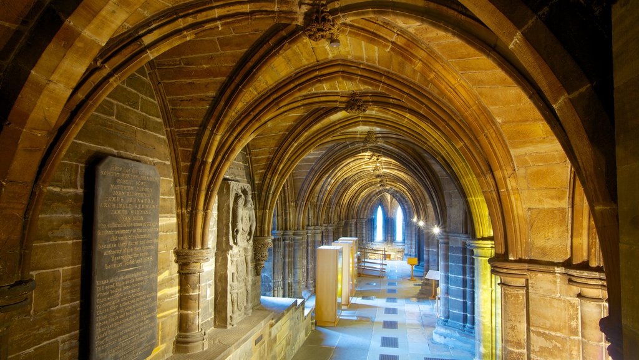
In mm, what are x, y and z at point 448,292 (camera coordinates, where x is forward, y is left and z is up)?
(8969, -3091, -2674)

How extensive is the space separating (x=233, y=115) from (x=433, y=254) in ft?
39.2

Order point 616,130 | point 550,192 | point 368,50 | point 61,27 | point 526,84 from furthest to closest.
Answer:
point 368,50, point 550,192, point 526,84, point 61,27, point 616,130

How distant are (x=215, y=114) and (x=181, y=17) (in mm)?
1898

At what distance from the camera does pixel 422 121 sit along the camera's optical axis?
21.0 ft

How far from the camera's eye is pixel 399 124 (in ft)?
27.2

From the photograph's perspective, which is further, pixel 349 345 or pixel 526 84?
pixel 349 345

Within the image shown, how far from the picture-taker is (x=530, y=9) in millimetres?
1739

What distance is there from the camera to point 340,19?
3.54 metres

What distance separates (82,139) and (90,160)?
0.68 ft

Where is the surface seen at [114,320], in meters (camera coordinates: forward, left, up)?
(3.76, 2.05, -1.41)

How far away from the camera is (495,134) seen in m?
4.17

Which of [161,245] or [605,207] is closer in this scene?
[605,207]

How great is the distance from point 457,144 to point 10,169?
5032mm

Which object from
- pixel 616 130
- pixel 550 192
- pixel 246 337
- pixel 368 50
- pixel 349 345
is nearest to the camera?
pixel 616 130

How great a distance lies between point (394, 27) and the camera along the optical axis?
3.86 m

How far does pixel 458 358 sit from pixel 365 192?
725 inches

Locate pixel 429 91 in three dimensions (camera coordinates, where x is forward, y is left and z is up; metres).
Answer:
(5.40, -1.57, 1.27)

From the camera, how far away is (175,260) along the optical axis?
5.14 metres

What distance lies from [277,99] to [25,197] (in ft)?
12.0

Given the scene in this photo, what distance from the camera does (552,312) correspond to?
12.7ft

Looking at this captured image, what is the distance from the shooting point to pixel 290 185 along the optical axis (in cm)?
1179

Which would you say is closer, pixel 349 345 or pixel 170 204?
pixel 170 204
